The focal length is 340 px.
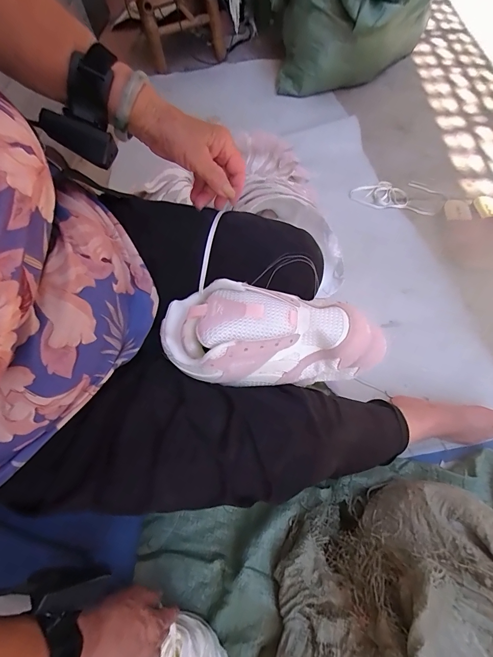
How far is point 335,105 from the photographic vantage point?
1.099 m

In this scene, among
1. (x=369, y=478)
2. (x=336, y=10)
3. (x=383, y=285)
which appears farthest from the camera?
(x=336, y=10)

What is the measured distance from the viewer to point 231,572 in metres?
0.518

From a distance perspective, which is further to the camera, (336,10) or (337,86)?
(337,86)

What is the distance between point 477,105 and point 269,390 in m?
1.297

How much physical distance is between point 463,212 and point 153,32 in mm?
1259

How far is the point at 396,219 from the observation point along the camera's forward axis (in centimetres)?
87.6

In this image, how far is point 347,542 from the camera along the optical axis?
1.613ft

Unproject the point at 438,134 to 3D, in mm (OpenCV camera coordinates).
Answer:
(604, -612, 1073)

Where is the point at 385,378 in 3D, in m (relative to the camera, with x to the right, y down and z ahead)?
(0.279, 0.101, 0.682)

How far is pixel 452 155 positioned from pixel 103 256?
1.108 meters

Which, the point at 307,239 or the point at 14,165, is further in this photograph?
the point at 307,239

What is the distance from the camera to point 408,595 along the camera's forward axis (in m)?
0.400

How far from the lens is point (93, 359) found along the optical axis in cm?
31.0

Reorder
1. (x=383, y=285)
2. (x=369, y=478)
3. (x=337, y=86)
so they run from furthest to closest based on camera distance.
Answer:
1. (x=337, y=86)
2. (x=383, y=285)
3. (x=369, y=478)

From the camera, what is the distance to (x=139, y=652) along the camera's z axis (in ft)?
1.211

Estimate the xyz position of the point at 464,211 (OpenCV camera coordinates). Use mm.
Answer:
(562, -302, 877)

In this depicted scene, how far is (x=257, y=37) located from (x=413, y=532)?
1738 mm

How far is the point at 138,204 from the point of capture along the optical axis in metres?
0.415

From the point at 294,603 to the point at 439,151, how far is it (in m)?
1.177

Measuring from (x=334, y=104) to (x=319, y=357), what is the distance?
3.536 feet

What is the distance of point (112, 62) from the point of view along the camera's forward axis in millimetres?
316

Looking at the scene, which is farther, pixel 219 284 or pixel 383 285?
pixel 383 285
